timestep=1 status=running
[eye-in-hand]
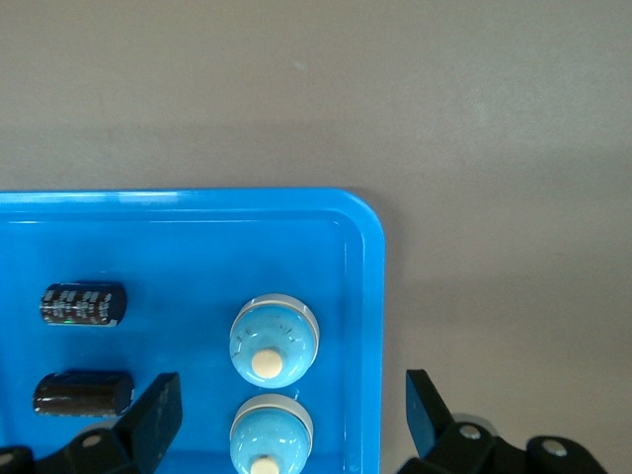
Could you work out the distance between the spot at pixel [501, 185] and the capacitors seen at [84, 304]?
0.294 meters
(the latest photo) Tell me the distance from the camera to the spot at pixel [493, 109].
0.249 meters
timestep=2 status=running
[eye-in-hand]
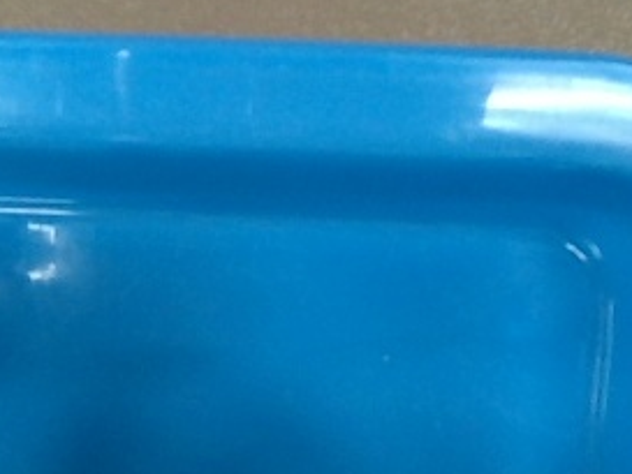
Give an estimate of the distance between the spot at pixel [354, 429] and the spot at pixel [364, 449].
0.004 meters
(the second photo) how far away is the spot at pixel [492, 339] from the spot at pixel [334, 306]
0.026 meters
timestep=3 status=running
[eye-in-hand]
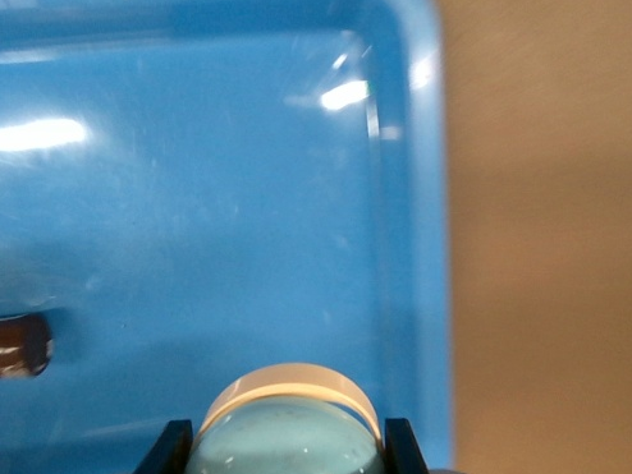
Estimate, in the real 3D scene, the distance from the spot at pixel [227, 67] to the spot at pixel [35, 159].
0.098 meters
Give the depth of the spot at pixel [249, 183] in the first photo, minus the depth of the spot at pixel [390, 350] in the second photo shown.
0.120 meters
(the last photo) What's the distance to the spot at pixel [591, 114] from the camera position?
0.247 meters
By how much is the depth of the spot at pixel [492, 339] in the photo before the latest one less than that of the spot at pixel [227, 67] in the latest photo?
0.085 meters
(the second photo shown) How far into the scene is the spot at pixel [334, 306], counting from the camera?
0.147 meters
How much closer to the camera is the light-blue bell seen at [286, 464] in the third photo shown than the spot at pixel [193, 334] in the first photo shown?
0.168 meters
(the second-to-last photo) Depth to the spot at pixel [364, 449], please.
0.148 meters
